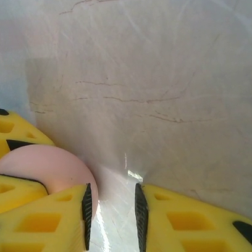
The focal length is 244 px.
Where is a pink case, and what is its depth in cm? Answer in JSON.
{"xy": [45, 169], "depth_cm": 9.2}
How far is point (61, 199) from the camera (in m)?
0.077
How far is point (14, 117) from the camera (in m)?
0.124
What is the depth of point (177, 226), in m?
0.070
